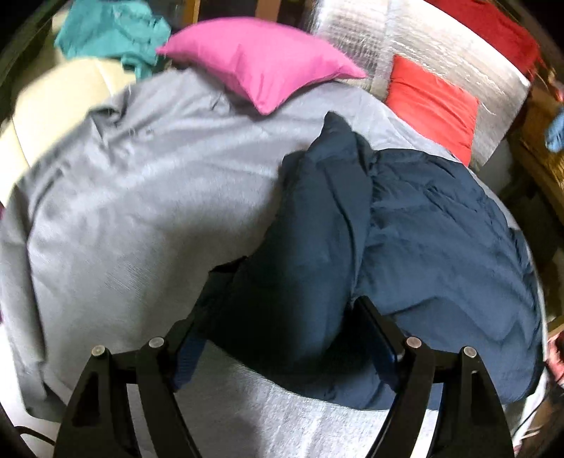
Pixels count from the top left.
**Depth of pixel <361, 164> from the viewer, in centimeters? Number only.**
19.0

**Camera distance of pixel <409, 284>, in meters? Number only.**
0.131

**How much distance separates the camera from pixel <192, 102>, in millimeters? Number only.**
374

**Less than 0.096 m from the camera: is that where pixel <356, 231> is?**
no

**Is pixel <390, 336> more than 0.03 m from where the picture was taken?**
yes

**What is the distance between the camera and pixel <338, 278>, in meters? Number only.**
0.114

